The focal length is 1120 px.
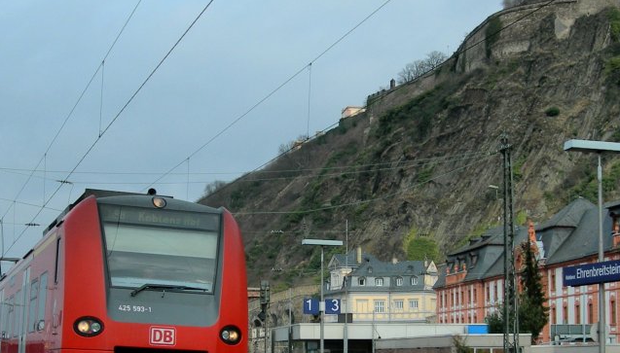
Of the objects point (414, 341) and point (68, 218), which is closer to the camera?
point (68, 218)

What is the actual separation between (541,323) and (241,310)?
5174 cm

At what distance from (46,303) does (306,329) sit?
5437cm

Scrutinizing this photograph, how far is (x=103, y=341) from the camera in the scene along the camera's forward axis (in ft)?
49.8

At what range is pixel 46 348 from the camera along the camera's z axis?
659 inches

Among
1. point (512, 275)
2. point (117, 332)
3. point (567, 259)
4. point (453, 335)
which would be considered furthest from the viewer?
point (567, 259)

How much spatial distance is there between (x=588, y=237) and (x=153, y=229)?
64.6 m

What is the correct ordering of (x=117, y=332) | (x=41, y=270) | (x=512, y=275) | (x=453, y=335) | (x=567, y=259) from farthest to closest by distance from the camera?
(x=567, y=259), (x=453, y=335), (x=512, y=275), (x=41, y=270), (x=117, y=332)

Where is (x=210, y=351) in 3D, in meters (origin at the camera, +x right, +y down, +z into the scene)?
(-1.37, 2.43, 15.48)

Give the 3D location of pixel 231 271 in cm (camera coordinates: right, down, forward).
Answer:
(-114, 138, 1617)

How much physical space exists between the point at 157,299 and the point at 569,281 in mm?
13755

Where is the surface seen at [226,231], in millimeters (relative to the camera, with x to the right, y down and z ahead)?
(-1237, 822, 16567)

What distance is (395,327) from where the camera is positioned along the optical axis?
7057cm

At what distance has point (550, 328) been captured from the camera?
237ft

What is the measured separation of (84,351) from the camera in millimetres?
15167

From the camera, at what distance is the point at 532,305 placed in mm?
65289

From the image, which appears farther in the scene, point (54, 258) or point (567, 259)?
point (567, 259)

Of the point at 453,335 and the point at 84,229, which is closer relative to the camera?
the point at 84,229

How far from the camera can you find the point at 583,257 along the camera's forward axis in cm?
7376

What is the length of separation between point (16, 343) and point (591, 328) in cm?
5247

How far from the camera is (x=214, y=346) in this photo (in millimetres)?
15525

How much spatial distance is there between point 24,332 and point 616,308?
57.8 meters

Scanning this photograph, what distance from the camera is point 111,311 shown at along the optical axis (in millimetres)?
15345
